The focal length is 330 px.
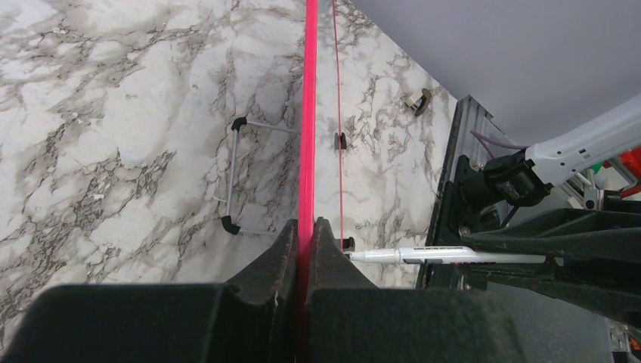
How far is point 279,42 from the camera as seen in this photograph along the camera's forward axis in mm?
545

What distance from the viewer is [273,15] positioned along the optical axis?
56.6 cm

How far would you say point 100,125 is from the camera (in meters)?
0.35

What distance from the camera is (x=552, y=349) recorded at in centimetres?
58.9

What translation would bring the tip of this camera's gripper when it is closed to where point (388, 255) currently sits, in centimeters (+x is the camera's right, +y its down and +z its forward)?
(4.5, 2.2, 4.2)

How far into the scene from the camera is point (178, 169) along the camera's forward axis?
1.226 feet

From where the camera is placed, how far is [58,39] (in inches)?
14.20

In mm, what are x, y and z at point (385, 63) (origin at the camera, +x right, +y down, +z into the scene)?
(132, -257, 692)

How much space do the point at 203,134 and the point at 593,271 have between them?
0.39 m

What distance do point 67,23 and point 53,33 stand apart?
0.02 metres

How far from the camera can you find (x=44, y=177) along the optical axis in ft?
1.00

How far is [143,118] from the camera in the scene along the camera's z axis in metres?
0.38

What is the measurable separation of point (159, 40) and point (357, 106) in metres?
0.32

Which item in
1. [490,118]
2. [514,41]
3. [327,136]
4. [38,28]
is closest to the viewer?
[38,28]

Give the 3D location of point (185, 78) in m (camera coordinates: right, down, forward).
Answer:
(-0.181, -0.140, 0.425)

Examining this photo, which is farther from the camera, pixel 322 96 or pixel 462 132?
pixel 462 132

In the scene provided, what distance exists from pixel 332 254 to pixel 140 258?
29.1 cm

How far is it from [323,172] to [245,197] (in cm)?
13.0

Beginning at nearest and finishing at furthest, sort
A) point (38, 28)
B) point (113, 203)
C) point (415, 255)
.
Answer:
point (415, 255) < point (113, 203) < point (38, 28)

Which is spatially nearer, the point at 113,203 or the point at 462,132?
the point at 113,203

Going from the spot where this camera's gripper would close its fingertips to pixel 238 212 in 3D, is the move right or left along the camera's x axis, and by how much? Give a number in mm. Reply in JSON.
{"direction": "left", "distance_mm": 95}

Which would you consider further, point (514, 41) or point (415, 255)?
point (514, 41)

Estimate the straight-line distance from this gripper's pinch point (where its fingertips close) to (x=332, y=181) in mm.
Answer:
335

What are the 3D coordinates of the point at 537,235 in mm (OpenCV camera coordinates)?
(125, 29, 189)

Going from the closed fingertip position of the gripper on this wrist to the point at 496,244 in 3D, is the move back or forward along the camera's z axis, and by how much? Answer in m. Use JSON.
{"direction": "forward", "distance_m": 0.037}

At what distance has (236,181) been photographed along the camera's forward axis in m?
0.41

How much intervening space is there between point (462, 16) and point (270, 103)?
19.23 inches
